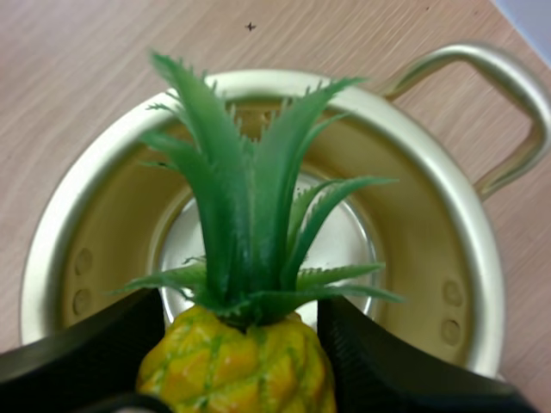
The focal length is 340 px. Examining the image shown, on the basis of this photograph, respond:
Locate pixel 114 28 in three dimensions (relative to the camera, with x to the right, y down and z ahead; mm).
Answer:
(-91, -101, 185)

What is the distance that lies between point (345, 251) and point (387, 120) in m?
0.088

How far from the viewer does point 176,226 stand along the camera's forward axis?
0.181 m

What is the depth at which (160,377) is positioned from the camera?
8.4 centimetres

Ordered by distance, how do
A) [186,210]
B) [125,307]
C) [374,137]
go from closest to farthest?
[125,307], [374,137], [186,210]

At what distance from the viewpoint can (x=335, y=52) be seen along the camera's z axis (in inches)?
7.47

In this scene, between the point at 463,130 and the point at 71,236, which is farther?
the point at 463,130

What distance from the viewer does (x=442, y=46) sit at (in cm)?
19.2

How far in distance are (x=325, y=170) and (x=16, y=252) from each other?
0.171 metres

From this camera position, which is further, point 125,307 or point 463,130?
point 463,130

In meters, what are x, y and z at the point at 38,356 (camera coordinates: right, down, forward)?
(-0.049, 0.030, 0.068)

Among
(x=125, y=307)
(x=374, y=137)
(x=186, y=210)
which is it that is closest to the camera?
(x=125, y=307)

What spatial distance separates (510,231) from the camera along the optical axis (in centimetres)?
19.2

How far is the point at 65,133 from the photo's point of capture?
0.182 metres

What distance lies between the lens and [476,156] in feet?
0.630

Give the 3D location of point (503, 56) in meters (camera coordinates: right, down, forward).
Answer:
(0.132, -0.090, 0.194)

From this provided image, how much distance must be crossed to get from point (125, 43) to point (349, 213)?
15.7cm

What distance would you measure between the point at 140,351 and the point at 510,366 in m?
0.202

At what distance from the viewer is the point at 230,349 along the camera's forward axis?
81 millimetres

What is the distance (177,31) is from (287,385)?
7.39 inches

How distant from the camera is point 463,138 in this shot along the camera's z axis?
0.630 ft

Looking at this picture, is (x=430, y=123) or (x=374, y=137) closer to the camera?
(x=374, y=137)

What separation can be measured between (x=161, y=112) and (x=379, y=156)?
0.081 m
